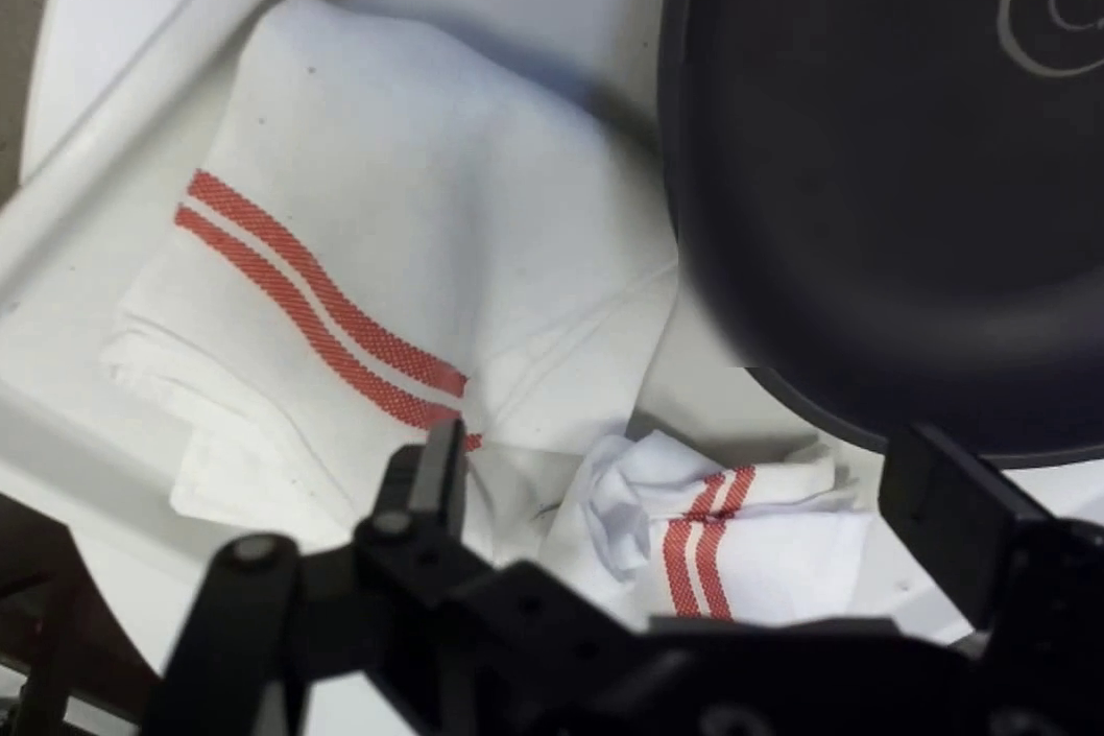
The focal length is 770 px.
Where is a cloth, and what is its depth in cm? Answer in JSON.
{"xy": [407, 275], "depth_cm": 27.5}
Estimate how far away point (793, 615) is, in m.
0.346
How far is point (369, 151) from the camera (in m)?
0.252
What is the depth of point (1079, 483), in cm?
37.5
